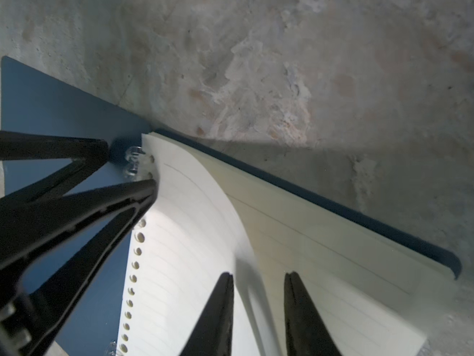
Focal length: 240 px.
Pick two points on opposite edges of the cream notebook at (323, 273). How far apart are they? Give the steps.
True size ≈ 17.2 cm
Endpoints: (129, 248), (453, 291)
Size in pixels = √((453 − 129)² + (291 − 248)²) = 327 px
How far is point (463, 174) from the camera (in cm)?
8.7
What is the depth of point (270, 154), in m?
0.112
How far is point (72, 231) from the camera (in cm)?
10.3
